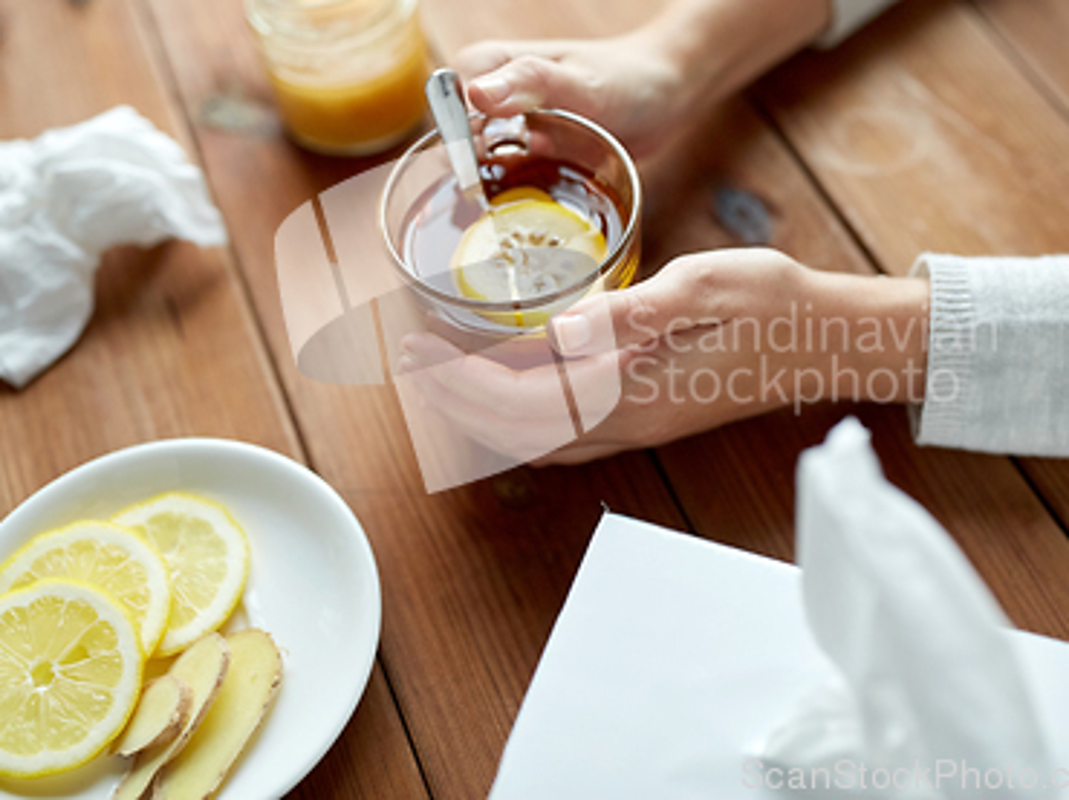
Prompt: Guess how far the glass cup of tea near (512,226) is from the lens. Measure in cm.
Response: About 47.8 cm.

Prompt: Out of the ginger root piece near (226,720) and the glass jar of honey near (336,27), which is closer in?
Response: The ginger root piece.

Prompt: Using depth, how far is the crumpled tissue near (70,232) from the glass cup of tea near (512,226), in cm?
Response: About 17.8 cm.

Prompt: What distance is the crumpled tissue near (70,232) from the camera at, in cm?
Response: About 53.8 cm.

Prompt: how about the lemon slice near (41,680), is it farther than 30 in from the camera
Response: No.

